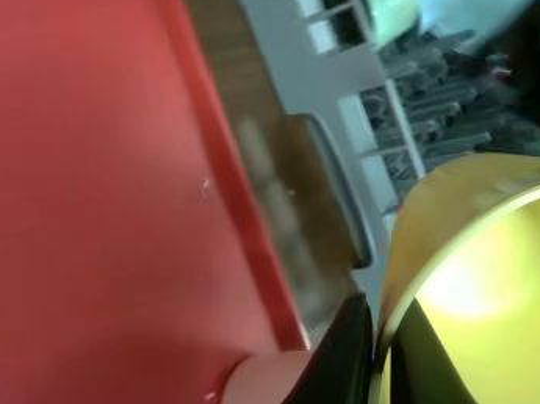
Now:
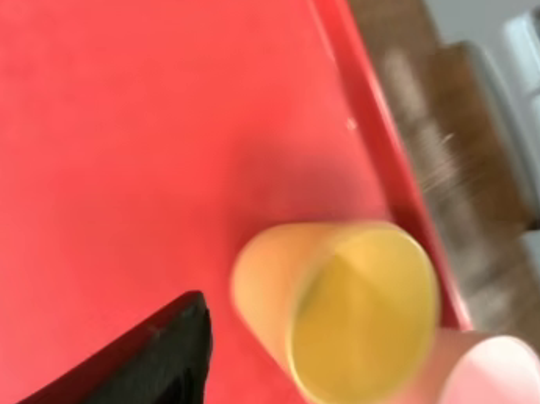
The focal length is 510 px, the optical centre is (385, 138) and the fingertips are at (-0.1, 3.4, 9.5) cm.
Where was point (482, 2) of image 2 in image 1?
[321, 83]
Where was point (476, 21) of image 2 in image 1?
[315, 97]
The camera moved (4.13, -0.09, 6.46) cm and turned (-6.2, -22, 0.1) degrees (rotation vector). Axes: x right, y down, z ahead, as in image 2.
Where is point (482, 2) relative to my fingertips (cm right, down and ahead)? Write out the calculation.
In image 1: (321, 83)
Lens distortion: small
Without the rotation = (321, 83) rotated by (6.2, 22, -0.1) degrees = (521, 23)
Parallax in x = 521 - 482 = 39 px
Pixels from centre = 521 - 385 = 136 px
Depth = (focal length × move right - pixels from centre × move ahead) / parallax = (510 × 4.13 - 136 × 6.46) / 39 = (2106.3 - 878.56) / 39 = 1227.74 / 39 = 31.5 cm
Right of the camera = (x - centre x) × depth / focal length = (482 - 385) × 31.5 / 510 = 6.0 cm
Down from the camera = (y - centre y) × depth / focal length = (2 - 138) × 31.5 / 510 = -8.4 cm
From the fingertips = (right, down, depth) - fingertips = (6.0, -8.4, 31.5) - (-0.1, 3.4, 9.5) = (6.1, -11.8, 22.0) cm
If I closed now, would that point be between the fingertips? no
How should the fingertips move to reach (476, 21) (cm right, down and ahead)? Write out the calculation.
In image 1: (315, 97)
Lens distortion: small
Without the rotation = (315, 97) rotated by (6.2, 22, -0.1) degrees = (514, 38)
Parallax in x = 514 - 476 = 38 px
Pixels from centre = 514 - 385 = 129 px
Depth = (focal length × move right - pixels from centre × move ahead) / parallax = (510 × 4.13 - 129 × 6.46) / 38 = (2106.3 - 833.34) / 38 = 1272.96 / 38 = 33.5 cm
Right of the camera = (x - centre x) × depth / focal length = (476 - 385) × 33.5 / 510 = 6.0 cm
Down from the camera = (y - centre y) × depth / focal length = (21 - 138) × 33.5 / 510 = -7.7 cm
From the fingertips = (right, down, depth) - fingertips = (6.0, -7.7, 33.5) - (-0.1, 3.4, 9.5) = (6.1, -11.1, 24.0) cm
If I closed now, would that point be between the fingertips? no
